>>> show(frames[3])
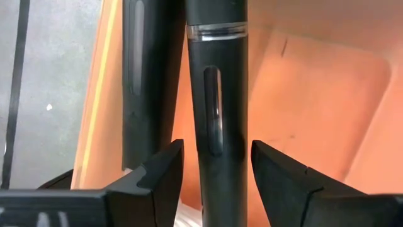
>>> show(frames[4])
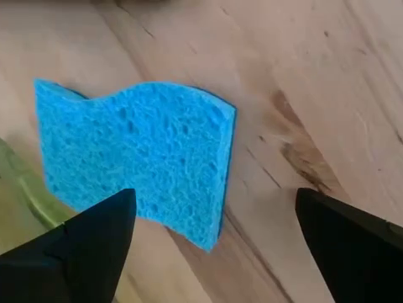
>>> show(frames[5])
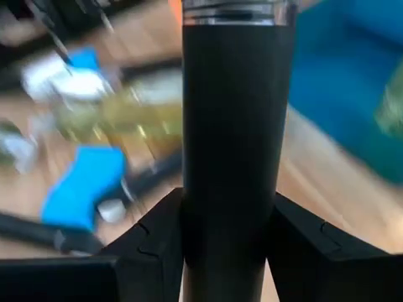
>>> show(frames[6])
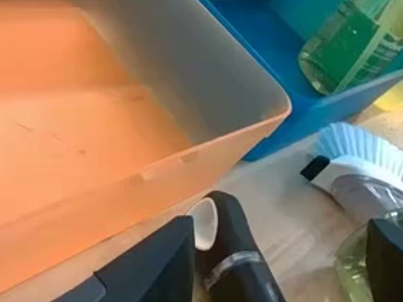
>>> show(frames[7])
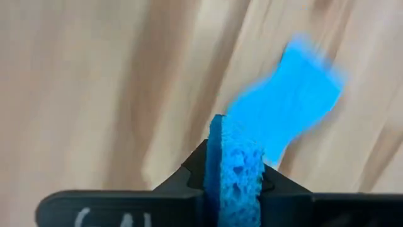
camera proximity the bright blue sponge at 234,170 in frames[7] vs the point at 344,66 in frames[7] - The bright blue sponge at 234,170 in frames[7].
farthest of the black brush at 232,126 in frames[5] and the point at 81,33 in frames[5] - The point at 81,33 in frames[5].
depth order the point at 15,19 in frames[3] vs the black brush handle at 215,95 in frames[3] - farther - The point at 15,19 in frames[3].
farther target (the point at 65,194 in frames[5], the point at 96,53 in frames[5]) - The point at 96,53 in frames[5].
